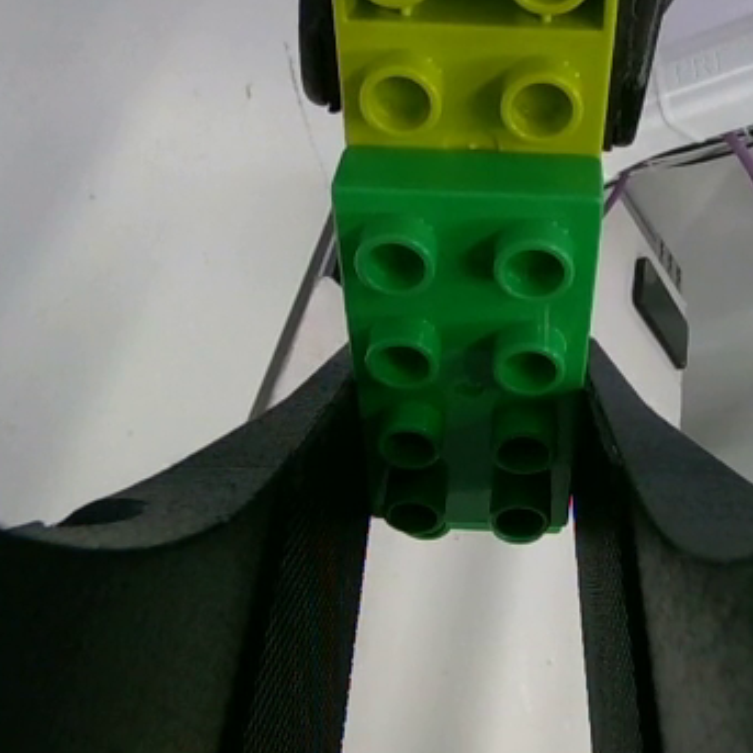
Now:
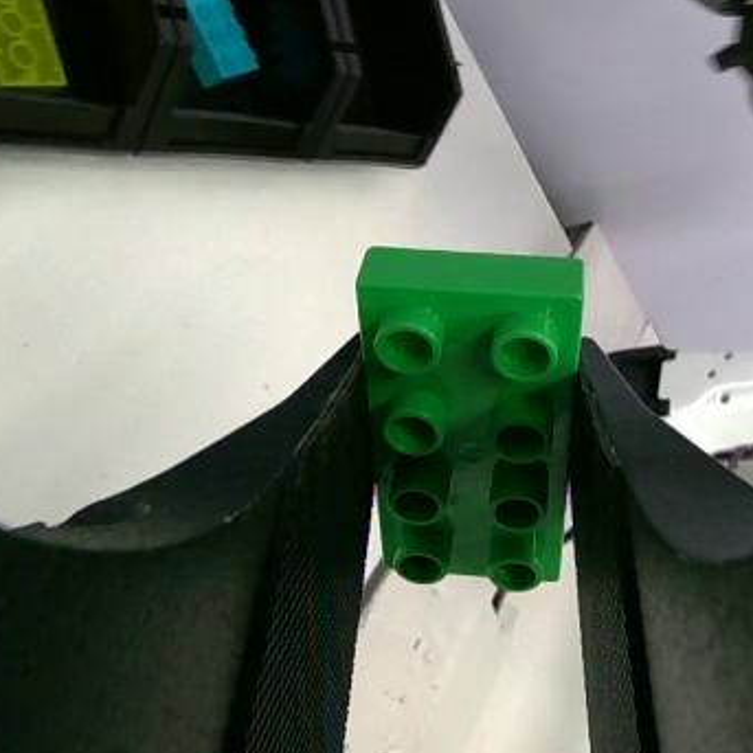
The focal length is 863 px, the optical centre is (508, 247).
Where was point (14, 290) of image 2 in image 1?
out of view
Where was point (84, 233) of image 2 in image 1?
out of view
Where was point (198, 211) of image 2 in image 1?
out of view
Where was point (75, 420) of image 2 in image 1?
out of view
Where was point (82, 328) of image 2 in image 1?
out of view
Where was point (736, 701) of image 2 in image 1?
on the gripper
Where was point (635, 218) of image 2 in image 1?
out of view
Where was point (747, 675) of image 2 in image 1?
on the gripper
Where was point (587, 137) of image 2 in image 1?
out of view
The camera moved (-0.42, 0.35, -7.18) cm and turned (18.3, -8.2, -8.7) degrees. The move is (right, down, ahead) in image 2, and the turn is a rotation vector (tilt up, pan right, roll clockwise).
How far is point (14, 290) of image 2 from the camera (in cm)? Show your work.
Match in image 1: out of view, so can't triangulate
Depth ≈ 39.6 cm
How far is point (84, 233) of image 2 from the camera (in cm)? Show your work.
Match in image 1: out of view, so can't triangulate
Depth ≈ 43.3 cm
